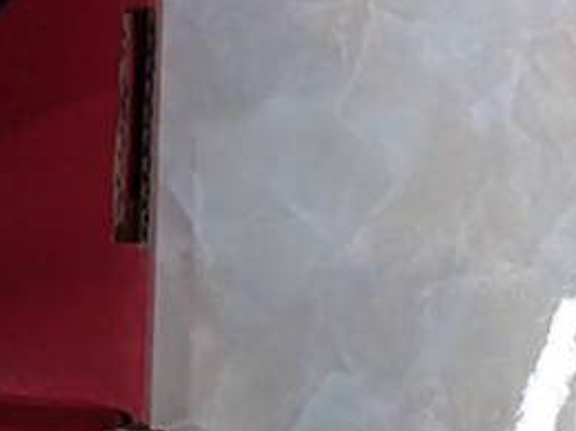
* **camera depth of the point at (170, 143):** 129 mm.
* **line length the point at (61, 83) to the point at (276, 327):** 50 mm.
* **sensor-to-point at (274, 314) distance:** 123 mm.
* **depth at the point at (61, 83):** 103 mm.
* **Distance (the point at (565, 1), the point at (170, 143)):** 87 mm.
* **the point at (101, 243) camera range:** 98 mm.
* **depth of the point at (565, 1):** 153 mm.
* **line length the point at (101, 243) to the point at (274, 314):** 35 mm.
